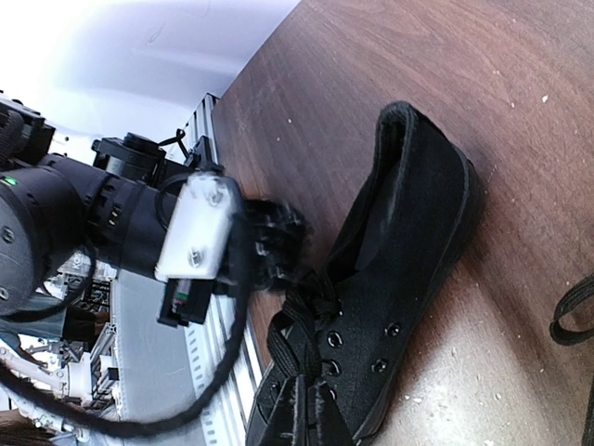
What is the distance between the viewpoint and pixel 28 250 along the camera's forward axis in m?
0.089

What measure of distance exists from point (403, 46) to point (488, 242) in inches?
6.86

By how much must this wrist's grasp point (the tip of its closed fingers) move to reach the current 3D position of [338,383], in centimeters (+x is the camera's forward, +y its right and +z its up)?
(5.3, 1.7, -2.8)

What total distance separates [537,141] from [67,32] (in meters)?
0.609

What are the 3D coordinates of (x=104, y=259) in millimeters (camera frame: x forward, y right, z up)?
(167, -122, -24)

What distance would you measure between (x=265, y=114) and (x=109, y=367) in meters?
0.620

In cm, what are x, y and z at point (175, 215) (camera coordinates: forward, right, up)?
(13.7, -5.8, 0.3)

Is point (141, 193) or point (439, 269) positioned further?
point (141, 193)

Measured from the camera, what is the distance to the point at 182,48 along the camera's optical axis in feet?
1.417

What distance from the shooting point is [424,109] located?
20.0cm

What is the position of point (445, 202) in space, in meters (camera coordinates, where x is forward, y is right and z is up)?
(0.134, 0.065, 0.009)

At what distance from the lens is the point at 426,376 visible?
15.6 cm

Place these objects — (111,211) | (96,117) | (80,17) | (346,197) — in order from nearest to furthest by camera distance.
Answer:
(111,211) → (346,197) → (80,17) → (96,117)

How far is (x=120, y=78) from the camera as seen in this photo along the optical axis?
44.6 centimetres

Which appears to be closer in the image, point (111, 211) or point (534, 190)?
point (534, 190)

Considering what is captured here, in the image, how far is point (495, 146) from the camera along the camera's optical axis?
0.521 feet

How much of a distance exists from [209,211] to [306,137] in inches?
7.24

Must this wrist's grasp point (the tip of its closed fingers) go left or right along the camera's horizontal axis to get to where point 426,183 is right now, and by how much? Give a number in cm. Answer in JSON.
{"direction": "right", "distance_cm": 5.3}

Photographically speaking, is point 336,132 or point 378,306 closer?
point 378,306

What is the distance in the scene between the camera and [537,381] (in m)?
0.112

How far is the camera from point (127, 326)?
0.554 metres

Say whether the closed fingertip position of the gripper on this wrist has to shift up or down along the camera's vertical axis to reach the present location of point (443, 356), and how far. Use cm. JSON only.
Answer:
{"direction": "down", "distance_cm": 2.1}

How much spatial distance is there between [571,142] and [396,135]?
104 millimetres

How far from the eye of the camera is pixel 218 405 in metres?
0.281

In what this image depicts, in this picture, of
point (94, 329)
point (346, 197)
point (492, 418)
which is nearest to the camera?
point (492, 418)

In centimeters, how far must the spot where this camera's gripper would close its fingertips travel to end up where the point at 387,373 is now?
7.1

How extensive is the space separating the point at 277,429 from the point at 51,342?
289.4cm
